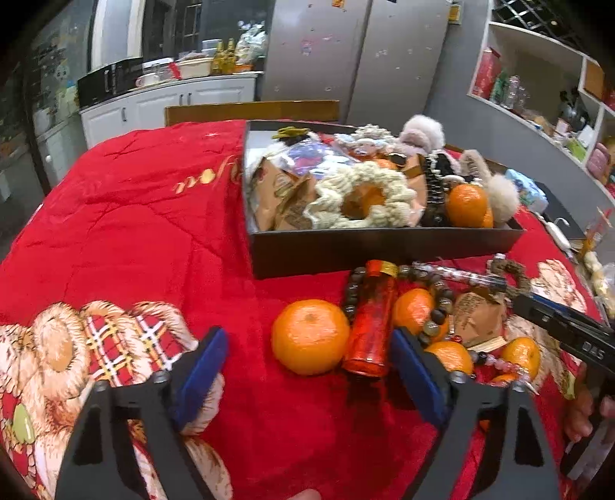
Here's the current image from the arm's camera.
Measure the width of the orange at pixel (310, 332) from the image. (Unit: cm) 3.7 centimeters
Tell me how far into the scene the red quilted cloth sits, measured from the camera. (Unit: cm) 15.6 centimeters
